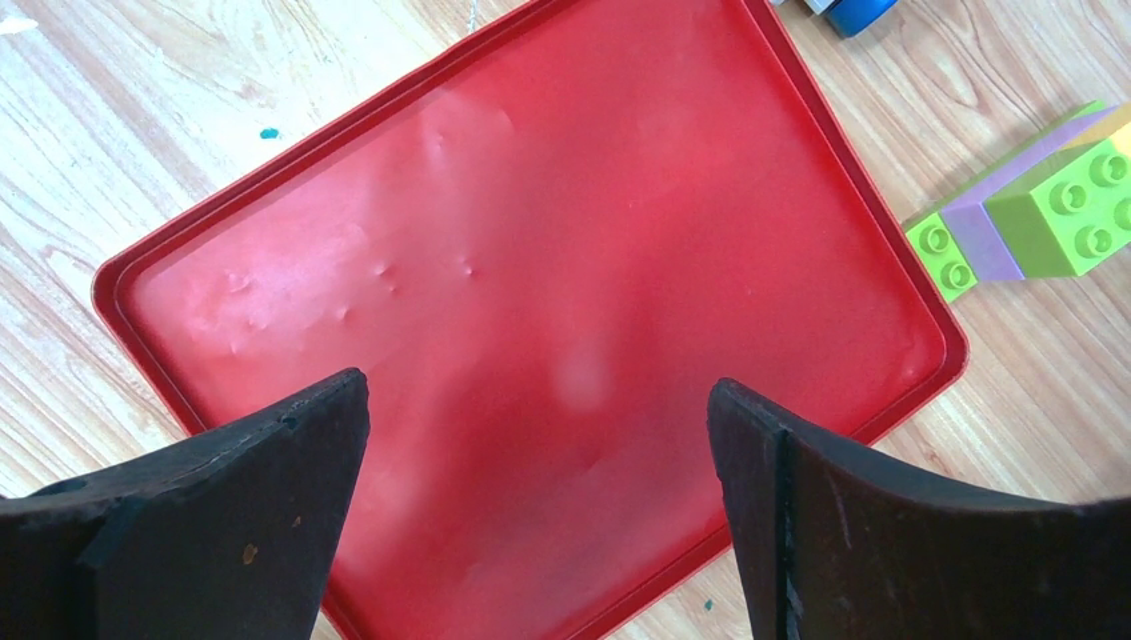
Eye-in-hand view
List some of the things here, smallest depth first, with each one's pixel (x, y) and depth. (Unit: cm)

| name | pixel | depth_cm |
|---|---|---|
| toy building block | [1068, 214] | 17.4 |
| toy building block | [966, 216] | 20.1 |
| red tray | [542, 250] | 20.6 |
| toy building block | [931, 239] | 21.1 |

